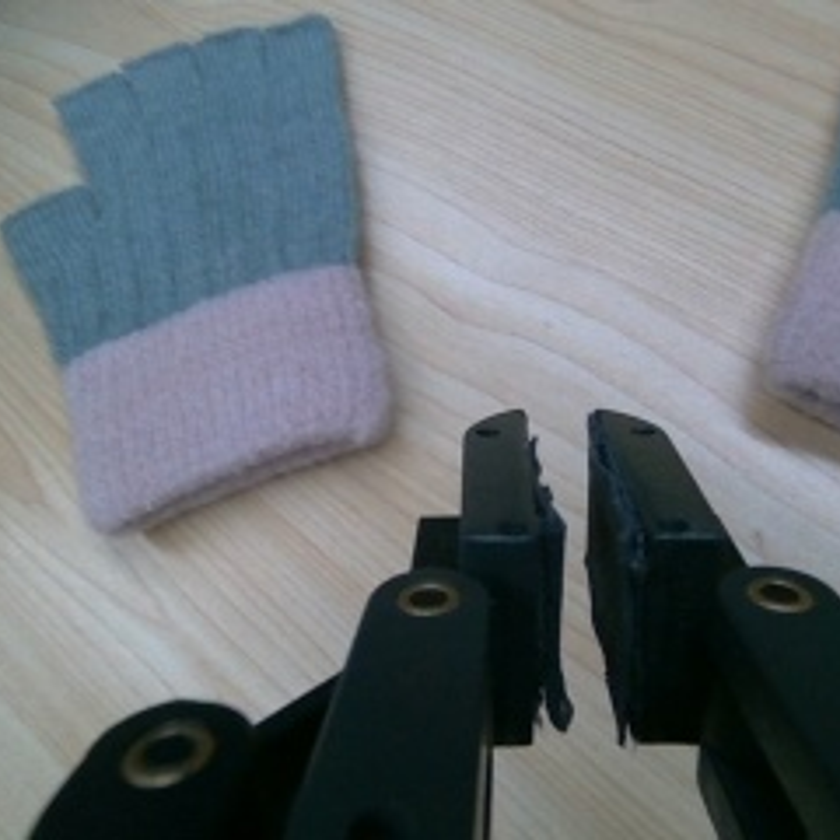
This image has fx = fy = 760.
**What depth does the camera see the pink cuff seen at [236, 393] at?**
18.8 cm.

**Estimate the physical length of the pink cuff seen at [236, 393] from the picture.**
7.9 cm.

